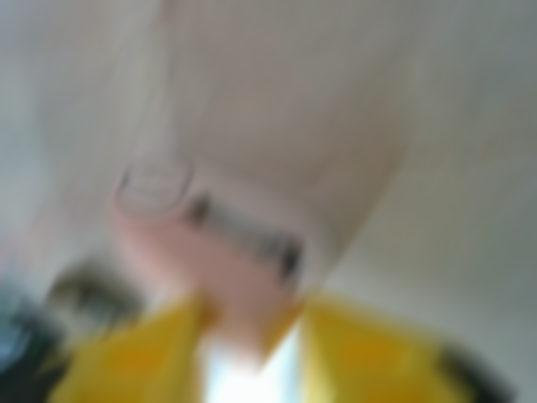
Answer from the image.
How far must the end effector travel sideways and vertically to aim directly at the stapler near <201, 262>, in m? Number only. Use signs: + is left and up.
+0.011, +0.016

